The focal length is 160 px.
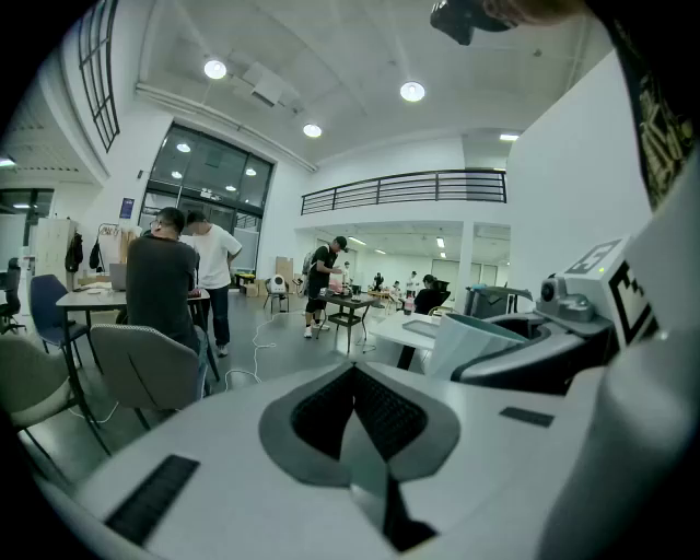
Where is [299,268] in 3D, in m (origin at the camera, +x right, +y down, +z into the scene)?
(-1.985, -0.504, 6.210)

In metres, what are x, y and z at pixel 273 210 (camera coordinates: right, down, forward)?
(-2.551, -2.376, 4.976)

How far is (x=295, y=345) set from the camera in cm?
204.7

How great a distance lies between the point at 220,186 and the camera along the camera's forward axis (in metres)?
3.605

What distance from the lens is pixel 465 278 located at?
2.934 metres

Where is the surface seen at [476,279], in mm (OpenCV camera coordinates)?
(4765, -78, 5367)

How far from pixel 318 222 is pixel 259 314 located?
3.428 meters

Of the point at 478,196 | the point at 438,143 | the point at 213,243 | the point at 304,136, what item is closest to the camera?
the point at 213,243

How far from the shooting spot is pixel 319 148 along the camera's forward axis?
4586 mm

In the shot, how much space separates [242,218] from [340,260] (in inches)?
167.68

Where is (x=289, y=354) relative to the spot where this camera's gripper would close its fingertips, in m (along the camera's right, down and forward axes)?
(-0.718, 0.803, 1.653)

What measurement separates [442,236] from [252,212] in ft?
19.344

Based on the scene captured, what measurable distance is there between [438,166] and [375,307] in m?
4.661

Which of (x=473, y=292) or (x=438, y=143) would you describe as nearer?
(x=473, y=292)

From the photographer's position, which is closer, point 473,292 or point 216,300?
point 216,300

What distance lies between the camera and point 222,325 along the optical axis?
143.0 cm

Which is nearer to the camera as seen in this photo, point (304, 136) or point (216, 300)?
point (216, 300)

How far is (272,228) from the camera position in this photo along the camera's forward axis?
5.084 meters

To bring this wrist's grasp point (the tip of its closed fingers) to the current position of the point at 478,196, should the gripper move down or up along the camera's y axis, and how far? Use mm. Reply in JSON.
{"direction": "up", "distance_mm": 1875}

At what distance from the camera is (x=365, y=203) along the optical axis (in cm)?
432.0

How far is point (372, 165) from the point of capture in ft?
14.029

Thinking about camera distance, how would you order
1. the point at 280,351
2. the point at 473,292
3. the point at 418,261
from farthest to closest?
the point at 418,261 → the point at 473,292 → the point at 280,351

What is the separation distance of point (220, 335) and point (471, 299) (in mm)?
3271

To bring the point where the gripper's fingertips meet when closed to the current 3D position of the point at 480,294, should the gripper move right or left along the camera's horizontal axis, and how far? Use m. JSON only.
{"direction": "right", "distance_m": 1.463}

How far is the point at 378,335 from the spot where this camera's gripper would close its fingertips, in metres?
0.721

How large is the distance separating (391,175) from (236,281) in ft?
18.105

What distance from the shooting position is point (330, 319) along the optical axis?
7.460ft
